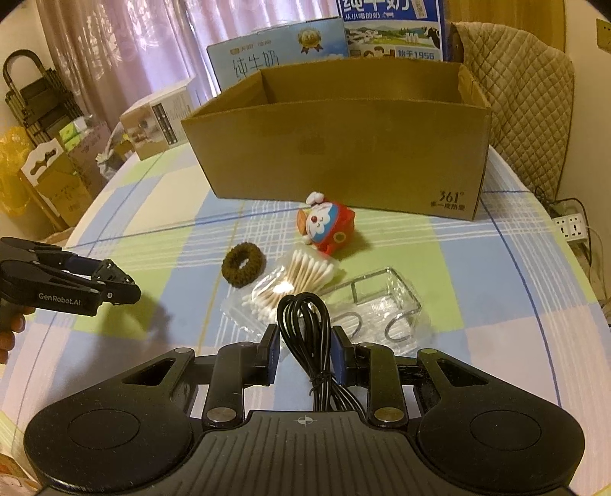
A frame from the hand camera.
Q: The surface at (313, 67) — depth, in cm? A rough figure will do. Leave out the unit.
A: 38
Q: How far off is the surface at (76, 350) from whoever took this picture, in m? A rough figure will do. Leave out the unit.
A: 0.25
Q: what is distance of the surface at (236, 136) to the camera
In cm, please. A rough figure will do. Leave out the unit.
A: 29
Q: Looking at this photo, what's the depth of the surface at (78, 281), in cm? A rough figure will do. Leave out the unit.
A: 17
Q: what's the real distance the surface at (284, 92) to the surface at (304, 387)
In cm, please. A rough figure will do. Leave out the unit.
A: 45
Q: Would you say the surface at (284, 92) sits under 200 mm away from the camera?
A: no
